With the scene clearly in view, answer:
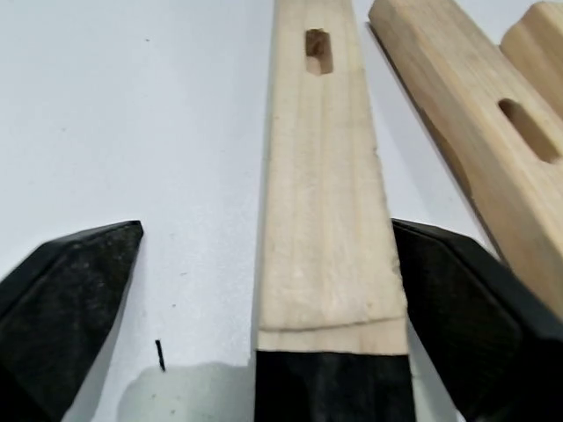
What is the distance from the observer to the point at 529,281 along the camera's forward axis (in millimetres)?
88

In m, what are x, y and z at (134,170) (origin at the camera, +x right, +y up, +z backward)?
(-0.059, 0.021, -0.109)

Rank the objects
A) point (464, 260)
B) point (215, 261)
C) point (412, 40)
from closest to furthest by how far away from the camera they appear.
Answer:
point (464, 260)
point (215, 261)
point (412, 40)

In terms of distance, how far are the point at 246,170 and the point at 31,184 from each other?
0.276ft

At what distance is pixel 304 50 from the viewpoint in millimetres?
103

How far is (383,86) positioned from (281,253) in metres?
0.120

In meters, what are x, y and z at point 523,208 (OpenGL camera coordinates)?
(0.081, 0.004, -0.088)

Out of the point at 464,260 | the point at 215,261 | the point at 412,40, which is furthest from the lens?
the point at 412,40

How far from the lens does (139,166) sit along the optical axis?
109 millimetres

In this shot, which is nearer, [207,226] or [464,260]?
[464,260]

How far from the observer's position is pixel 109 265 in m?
0.074

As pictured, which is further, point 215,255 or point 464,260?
point 215,255

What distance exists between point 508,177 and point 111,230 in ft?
0.423

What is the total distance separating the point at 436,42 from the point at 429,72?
0.016 metres

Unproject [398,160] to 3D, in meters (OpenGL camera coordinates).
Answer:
(0.052, 0.027, -0.117)

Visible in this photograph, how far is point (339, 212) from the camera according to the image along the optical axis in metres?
0.074

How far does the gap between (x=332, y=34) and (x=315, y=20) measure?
1.3 centimetres

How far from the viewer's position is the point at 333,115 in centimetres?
8.8

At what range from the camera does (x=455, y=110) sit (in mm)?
108

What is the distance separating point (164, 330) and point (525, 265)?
0.120 m

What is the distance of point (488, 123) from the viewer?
0.322 ft

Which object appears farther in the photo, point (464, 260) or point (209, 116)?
point (209, 116)

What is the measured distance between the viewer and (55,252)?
6.1 cm
